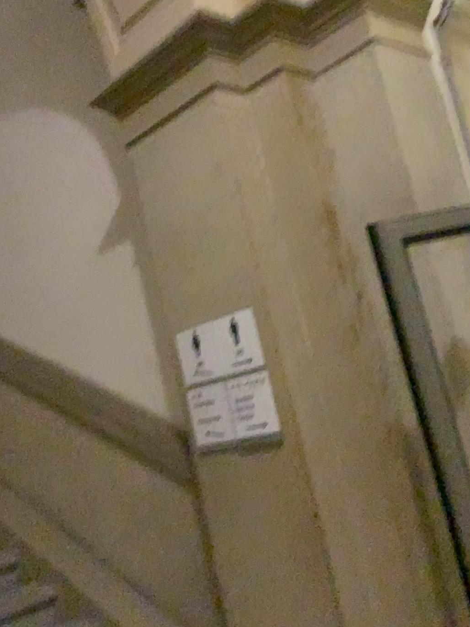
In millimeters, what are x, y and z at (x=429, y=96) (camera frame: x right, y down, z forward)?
(668, -742, 2476)

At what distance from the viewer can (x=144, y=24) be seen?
9.20 feet

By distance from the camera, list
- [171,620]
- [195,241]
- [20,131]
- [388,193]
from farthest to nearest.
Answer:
1. [20,131]
2. [171,620]
3. [195,241]
4. [388,193]

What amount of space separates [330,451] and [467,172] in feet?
3.50

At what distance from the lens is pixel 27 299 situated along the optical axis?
13.8 ft

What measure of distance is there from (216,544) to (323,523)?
0.54m

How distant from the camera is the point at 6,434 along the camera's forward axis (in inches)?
166

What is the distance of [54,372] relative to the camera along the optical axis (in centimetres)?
379

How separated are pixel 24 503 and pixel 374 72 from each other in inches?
113

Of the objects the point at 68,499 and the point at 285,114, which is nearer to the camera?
the point at 285,114

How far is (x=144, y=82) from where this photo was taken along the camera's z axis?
2755 mm

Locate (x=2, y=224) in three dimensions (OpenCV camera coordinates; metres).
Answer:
(-1.40, -0.54, 4.39)

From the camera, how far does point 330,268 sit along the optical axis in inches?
96.5

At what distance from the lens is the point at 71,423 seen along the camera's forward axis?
3.75 m

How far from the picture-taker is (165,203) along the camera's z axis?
9.06ft

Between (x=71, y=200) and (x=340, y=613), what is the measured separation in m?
2.42

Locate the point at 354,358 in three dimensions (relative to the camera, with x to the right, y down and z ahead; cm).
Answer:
(39, 15, 243)

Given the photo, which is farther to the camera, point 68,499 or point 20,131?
point 20,131

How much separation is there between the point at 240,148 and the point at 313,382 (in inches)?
32.7

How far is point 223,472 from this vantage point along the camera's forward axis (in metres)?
2.69

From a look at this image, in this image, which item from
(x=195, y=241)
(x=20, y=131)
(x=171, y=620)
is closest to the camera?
(x=195, y=241)

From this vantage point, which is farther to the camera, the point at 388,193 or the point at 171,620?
the point at 171,620

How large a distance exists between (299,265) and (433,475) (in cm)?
79
